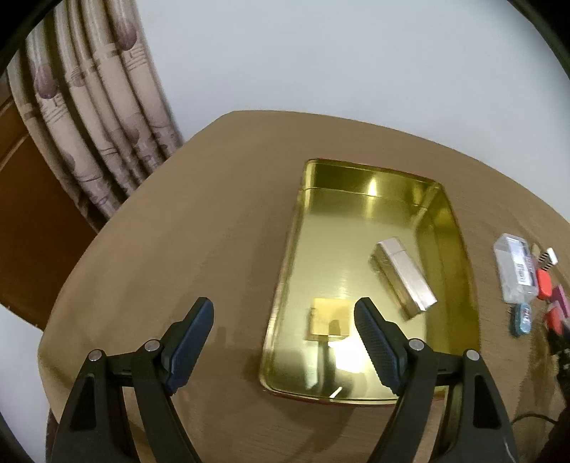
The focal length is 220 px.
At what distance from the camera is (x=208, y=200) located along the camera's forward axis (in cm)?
29.2

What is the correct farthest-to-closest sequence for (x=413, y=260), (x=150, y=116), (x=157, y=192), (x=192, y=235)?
(x=150, y=116)
(x=157, y=192)
(x=192, y=235)
(x=413, y=260)

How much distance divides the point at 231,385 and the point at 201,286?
0.11 meters

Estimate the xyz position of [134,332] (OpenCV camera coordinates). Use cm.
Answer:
(-16.4, 10.1, 18.6)

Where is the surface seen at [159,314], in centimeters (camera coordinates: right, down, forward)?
(-13.3, 7.9, 19.9)

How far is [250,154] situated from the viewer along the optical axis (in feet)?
1.15

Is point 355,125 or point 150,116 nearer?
point 355,125

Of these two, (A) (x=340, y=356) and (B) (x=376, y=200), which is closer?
(A) (x=340, y=356)

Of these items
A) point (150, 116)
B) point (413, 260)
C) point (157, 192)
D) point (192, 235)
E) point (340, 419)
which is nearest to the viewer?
point (340, 419)

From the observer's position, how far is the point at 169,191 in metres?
0.32

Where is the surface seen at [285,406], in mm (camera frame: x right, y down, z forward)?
(1, 137, 145)

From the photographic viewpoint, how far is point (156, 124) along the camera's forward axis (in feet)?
1.92

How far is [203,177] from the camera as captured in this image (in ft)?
1.07

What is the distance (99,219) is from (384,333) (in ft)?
2.71

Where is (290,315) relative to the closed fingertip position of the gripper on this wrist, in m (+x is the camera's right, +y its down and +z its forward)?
(0.006, 0.033, 0.062)

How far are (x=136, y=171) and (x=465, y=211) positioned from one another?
898 mm

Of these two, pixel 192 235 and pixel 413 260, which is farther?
pixel 192 235

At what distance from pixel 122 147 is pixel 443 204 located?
833mm

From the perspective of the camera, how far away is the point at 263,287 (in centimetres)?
21.2

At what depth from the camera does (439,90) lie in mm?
275

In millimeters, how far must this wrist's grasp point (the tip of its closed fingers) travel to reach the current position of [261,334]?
76

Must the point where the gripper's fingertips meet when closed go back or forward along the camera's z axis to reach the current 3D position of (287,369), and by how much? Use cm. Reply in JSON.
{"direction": "forward", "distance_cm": 3.1}

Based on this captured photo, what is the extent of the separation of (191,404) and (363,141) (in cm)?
45.0

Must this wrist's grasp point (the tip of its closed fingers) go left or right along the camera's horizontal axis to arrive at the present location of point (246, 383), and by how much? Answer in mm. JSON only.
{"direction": "left", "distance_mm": 32}

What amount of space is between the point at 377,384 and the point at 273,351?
94 millimetres

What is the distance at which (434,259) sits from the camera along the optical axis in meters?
0.21

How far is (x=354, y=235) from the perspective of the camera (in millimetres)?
238
